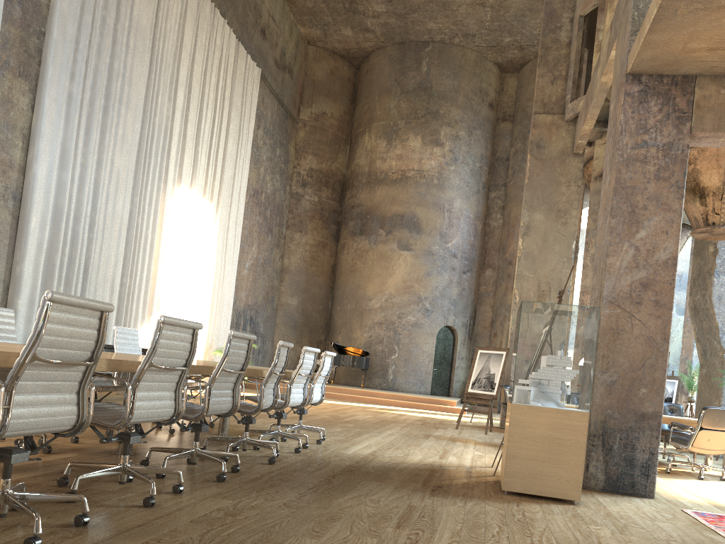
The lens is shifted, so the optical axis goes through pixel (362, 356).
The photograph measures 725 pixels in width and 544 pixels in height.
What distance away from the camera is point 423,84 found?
19.8 m

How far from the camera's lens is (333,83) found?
70.1ft

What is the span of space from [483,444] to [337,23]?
1592 cm

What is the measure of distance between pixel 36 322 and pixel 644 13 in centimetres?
596

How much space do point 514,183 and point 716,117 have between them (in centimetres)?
1542

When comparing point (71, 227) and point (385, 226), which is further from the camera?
point (385, 226)

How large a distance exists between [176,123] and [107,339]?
15.9 feet

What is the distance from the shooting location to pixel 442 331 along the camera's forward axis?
66.0 feet

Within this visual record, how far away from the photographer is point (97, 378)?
11.2 meters

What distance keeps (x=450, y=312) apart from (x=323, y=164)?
674cm

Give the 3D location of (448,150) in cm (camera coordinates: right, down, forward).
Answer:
(275, -656, 1986)

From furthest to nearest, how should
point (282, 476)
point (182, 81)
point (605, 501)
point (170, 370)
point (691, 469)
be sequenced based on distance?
point (182, 81) → point (691, 469) → point (605, 501) → point (282, 476) → point (170, 370)

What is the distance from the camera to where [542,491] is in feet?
15.9

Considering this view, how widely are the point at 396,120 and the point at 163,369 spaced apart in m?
18.5

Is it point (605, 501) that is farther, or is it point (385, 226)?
point (385, 226)

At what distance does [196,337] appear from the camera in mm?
3671

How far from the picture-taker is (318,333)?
21.5 meters

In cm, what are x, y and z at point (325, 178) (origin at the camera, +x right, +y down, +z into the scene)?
(-127, -608, 2133)

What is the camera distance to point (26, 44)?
9039 millimetres

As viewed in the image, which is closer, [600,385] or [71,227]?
[600,385]

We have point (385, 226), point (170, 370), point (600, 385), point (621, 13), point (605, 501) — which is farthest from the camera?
point (385, 226)

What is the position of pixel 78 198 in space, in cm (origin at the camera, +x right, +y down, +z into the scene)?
(-469, -259, 1026)

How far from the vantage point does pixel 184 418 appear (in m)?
4.12
